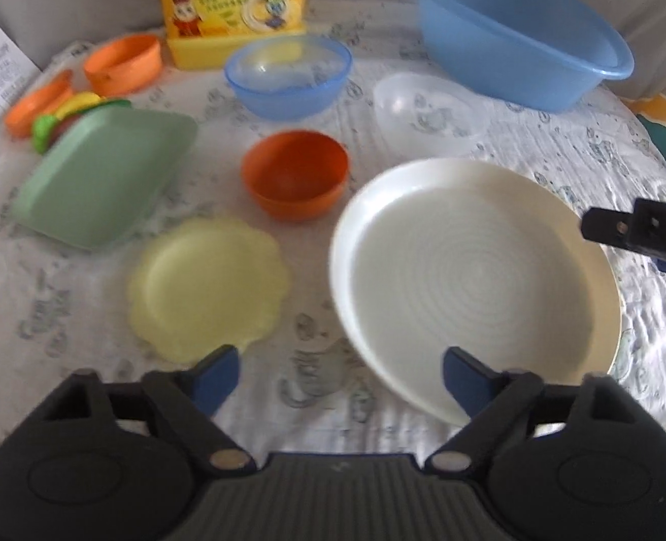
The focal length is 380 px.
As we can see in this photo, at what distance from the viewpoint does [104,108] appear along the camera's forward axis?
0.938ft

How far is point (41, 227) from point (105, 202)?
6.2 cm

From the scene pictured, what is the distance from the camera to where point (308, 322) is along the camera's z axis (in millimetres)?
206

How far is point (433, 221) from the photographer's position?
9.73 inches

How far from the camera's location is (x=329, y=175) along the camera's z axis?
238mm

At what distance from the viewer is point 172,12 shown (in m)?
0.287

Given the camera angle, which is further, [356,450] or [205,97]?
[205,97]

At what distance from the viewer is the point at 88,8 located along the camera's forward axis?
1.230 ft

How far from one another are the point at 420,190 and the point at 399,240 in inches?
1.95

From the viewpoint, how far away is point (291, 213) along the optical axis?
22.1cm

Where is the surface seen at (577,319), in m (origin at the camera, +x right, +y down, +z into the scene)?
(0.158, 0.033, 0.205)

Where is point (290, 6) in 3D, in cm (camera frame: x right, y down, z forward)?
(-4.2, -25.3, 29.6)

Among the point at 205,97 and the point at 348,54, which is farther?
the point at 205,97

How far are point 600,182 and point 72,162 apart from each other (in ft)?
1.579

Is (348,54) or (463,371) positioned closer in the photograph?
(463,371)

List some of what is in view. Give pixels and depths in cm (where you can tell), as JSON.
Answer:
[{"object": "green rectangular dish", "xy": [105, 177], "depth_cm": 25.8}, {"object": "small blue bowl", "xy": [290, 76], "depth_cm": 32.9}, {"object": "small yellow scalloped plate", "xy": [206, 286], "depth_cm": 21.3}, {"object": "clear bowl", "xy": [430, 109]}, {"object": "large white plate", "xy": [475, 284], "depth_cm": 22.2}, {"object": "orange bowl", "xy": [295, 172], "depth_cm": 24.7}]

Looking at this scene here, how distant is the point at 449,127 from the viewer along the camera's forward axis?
0.996 ft

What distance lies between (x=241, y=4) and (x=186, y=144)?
6.14 inches
